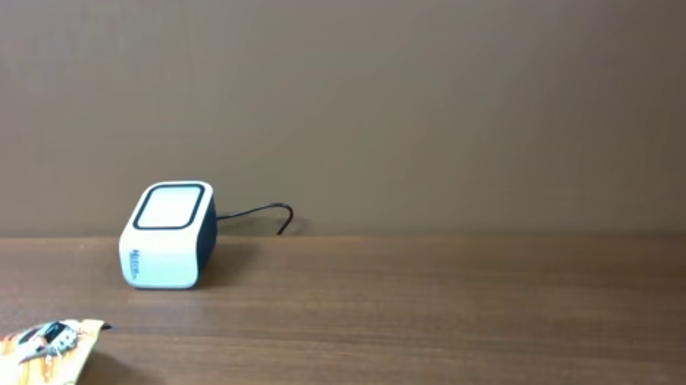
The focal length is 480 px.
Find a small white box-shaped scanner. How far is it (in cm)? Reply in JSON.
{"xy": [168, 235], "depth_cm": 51.3}
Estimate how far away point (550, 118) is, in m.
0.545
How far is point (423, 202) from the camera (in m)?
0.608
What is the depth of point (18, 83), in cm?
61.7
